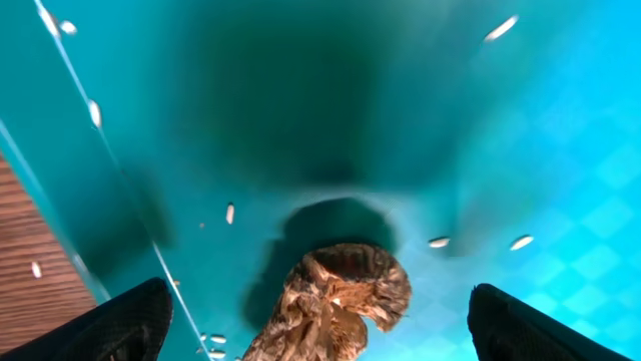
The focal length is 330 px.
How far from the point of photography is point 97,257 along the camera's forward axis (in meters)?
0.095

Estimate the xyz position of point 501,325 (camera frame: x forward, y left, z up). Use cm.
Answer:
(8.0, -4.4, -3.6)

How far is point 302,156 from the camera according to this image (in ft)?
0.307

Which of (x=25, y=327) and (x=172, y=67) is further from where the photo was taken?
(x=25, y=327)

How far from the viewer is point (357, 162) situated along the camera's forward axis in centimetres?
9.4

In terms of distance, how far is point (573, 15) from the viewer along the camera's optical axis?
0.249 ft

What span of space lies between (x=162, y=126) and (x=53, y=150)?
27 millimetres

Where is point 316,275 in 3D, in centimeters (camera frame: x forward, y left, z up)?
(9.6, 0.1, -2.8)

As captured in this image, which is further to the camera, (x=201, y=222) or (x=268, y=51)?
(x=201, y=222)

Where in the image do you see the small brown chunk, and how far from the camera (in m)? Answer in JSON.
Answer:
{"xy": [346, 286], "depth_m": 0.098}

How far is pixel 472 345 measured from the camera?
12.7cm

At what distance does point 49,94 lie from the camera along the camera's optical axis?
0.270 feet

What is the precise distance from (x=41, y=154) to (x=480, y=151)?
0.383 feet

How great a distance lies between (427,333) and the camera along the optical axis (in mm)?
124

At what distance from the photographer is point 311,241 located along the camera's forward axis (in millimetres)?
106

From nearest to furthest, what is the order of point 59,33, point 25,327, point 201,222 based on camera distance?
point 59,33 → point 201,222 → point 25,327

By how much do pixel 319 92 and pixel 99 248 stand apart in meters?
0.079

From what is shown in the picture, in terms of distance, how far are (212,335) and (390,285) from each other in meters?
0.077
